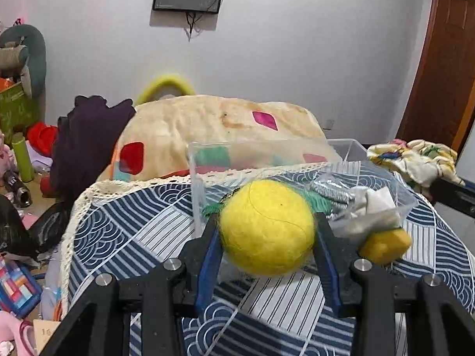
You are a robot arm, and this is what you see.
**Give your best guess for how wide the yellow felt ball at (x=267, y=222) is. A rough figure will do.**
4 centimetres

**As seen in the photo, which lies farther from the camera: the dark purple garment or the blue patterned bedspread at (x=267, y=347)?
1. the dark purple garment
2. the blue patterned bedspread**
1

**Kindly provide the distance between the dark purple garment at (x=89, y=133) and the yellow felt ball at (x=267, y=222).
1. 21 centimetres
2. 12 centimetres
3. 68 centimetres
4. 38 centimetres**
3

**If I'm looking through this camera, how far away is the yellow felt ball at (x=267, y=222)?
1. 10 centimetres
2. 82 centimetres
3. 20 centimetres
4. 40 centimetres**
1

